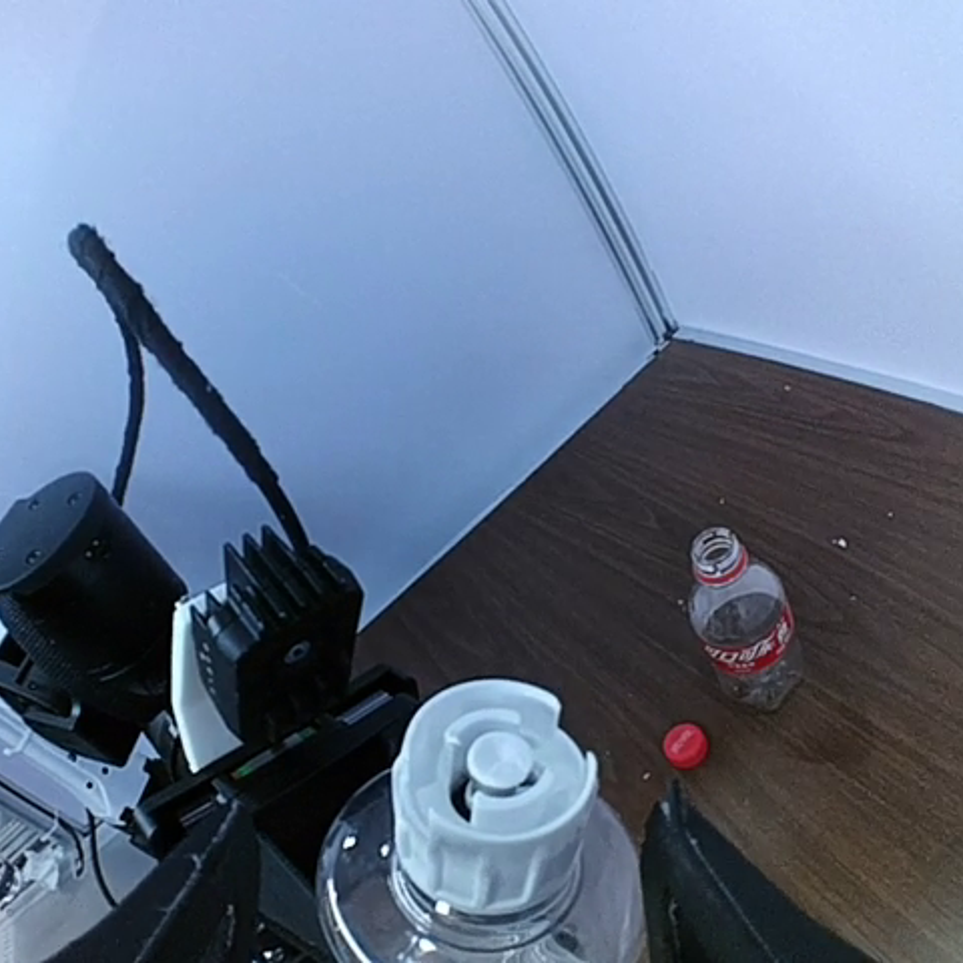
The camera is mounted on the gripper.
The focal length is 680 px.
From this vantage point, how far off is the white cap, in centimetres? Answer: Around 9.2 cm
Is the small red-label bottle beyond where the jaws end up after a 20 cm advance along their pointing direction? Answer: Yes
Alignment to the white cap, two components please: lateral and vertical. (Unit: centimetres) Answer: Right: 0.6 cm; up: 0.7 cm
